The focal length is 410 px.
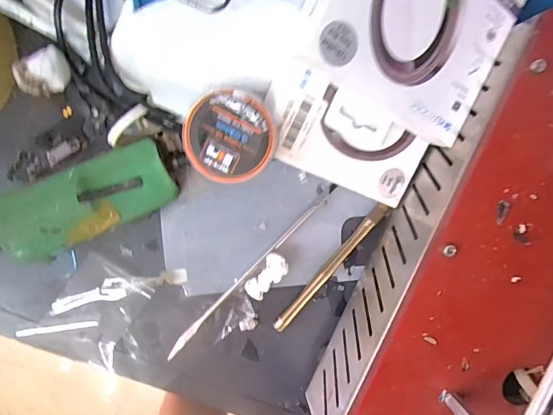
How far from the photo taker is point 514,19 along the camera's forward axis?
22.3 centimetres

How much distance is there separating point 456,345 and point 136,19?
0.768 ft

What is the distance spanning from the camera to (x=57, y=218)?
0.23 meters

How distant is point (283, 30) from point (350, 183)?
96 mm

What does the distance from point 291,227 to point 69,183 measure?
0.13 meters

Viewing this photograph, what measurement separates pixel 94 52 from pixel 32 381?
1199 mm

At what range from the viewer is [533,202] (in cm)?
20.8

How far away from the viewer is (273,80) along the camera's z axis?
0.760ft

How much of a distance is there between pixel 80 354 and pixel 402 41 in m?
0.28

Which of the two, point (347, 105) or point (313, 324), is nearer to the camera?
point (347, 105)

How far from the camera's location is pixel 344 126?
22.9 cm

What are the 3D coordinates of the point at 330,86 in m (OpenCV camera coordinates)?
(0.029, -0.065, 0.221)

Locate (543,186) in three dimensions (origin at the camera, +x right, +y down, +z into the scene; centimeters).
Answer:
(13.7, -1.1, 20.8)

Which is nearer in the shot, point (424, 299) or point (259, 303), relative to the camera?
point (424, 299)

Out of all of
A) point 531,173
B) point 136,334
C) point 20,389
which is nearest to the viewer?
point 531,173

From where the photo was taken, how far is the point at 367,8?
0.19 meters

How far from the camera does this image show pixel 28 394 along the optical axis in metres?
1.11

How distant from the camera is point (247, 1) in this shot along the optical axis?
0.711ft

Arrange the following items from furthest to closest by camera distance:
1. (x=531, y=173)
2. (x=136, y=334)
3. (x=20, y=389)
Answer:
(x=20, y=389), (x=136, y=334), (x=531, y=173)

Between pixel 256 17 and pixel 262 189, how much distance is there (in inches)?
3.96

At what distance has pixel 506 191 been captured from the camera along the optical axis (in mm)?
206

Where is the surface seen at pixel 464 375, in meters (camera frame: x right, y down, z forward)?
(0.100, 0.089, 0.215)
